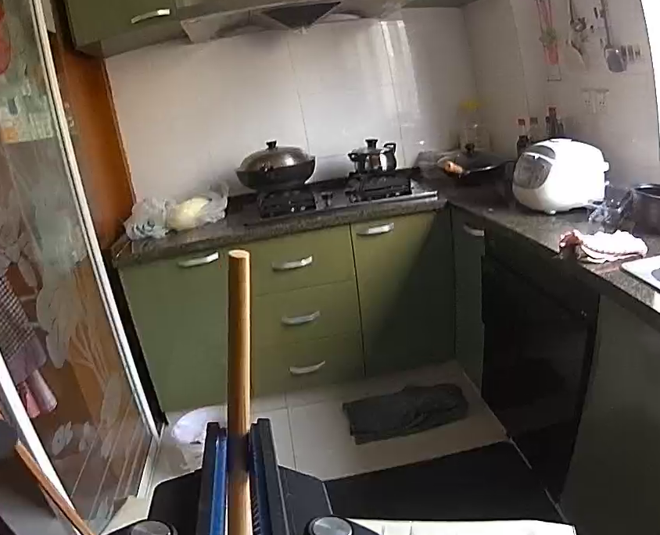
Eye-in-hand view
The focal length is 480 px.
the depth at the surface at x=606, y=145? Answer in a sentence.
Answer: That's 4.9 feet.
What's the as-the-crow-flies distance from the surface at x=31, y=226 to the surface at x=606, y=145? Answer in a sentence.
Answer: It's about 6.1 feet.
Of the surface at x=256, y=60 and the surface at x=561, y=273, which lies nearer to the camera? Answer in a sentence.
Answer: The surface at x=561, y=273 is closer.
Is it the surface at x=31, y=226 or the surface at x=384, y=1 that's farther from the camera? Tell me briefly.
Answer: the surface at x=384, y=1
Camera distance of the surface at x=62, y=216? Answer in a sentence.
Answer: It's about 4.3 feet away.
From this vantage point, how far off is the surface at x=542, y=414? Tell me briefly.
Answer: 4.2 feet.
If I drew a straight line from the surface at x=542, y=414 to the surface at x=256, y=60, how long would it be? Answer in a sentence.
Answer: I get 5.9 feet.
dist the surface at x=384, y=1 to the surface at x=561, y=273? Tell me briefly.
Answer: Straight line: 4.3 feet.
